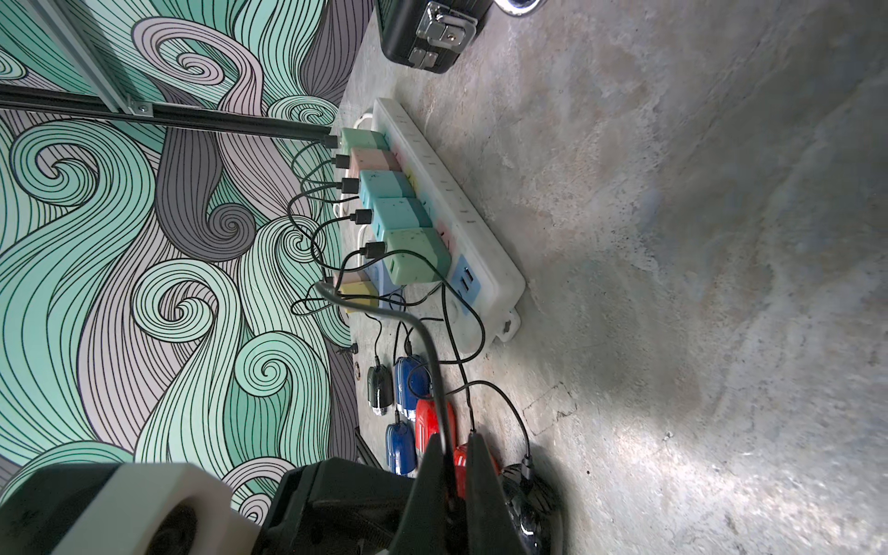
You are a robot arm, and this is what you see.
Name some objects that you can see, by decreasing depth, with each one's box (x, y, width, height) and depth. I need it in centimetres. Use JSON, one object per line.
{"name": "blue charger cube", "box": [364, 260, 42, 51], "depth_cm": 43.0}
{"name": "green charger cube", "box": [340, 128, 49, 26], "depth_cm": 32.6}
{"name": "red toy car", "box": [415, 399, 41, 55], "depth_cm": 32.2}
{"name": "pink charger cube", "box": [346, 148, 55, 30], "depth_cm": 30.5}
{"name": "blue charger cube", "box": [358, 170, 57, 39], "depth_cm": 28.3}
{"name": "blue charger cube", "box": [371, 198, 61, 43], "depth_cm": 26.7}
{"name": "green charger cube", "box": [384, 228, 67, 57], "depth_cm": 23.2}
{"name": "black case", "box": [375, 0, 118, 74], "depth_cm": 22.7}
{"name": "white power strip", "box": [372, 99, 154, 257], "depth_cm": 21.8}

